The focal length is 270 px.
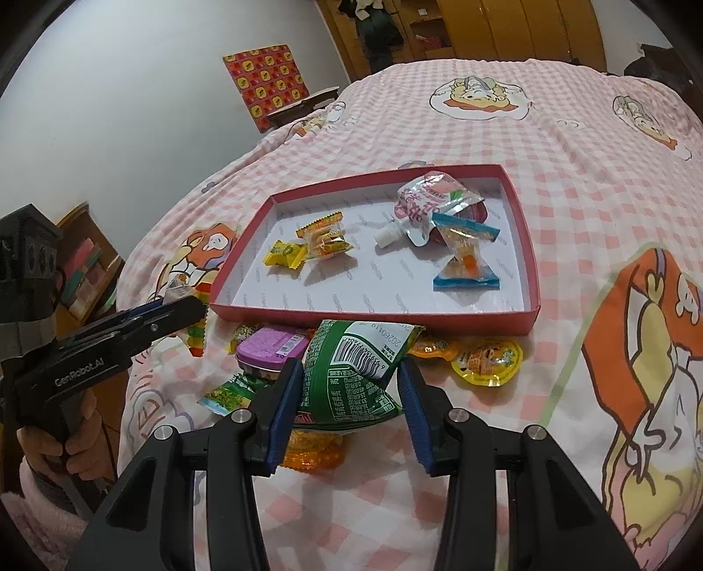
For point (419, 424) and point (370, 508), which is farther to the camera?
point (370, 508)

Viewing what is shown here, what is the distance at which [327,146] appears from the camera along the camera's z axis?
48.6 cm

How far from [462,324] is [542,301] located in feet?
0.238

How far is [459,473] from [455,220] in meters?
0.165

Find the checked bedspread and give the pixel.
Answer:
(571, 145)

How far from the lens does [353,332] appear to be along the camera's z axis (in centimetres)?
11.6

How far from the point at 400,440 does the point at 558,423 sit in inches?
3.84

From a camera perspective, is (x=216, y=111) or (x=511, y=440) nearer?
(x=511, y=440)

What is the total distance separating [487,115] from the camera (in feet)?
1.404

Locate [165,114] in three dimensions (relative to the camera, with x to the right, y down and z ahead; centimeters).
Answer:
(-121.4, -117.3, 113.5)

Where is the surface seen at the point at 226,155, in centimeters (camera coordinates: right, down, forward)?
(-93.4, -103.3, 164.5)

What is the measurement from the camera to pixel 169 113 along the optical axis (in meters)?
1.160

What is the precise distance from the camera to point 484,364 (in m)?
0.143

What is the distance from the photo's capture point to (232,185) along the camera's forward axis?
54.4cm

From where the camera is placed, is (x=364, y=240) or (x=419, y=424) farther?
(x=364, y=240)

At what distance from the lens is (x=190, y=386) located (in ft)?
0.689

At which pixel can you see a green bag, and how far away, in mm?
[356, 378], 103 mm

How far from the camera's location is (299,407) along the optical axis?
10.4 cm

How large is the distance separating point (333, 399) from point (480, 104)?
0.700 metres
